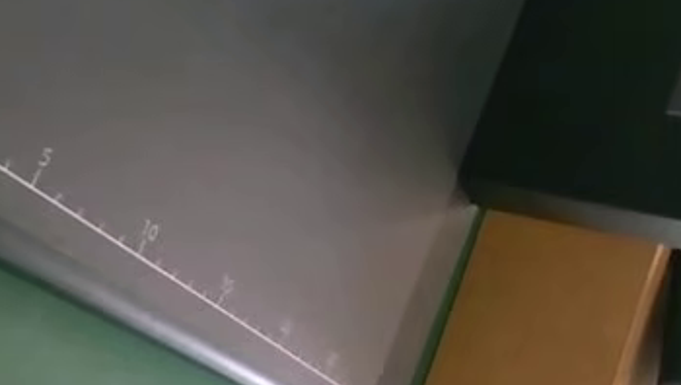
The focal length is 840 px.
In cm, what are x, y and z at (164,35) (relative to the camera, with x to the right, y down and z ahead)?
(-5.5, -4.8, 26.1)

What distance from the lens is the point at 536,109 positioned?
474 millimetres

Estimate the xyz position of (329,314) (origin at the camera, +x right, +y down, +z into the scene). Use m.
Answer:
(-0.006, 0.056, 0.382)

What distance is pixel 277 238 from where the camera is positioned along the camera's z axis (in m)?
0.336

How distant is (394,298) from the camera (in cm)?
43.7

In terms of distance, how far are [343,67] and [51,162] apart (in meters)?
0.154

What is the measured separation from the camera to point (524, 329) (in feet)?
1.865

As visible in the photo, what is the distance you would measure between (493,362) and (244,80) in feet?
1.110

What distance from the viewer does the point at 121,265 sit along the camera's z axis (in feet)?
0.861

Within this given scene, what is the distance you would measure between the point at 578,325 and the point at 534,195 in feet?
0.457

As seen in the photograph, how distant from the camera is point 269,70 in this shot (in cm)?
31.1

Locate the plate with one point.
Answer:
[238, 67]

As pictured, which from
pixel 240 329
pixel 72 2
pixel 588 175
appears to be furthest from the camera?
pixel 588 175

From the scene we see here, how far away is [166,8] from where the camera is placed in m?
0.260

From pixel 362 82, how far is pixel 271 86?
6.7 cm

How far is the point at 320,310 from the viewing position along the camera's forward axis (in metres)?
0.375

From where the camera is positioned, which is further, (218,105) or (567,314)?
(567,314)

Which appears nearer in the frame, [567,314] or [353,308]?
[353,308]
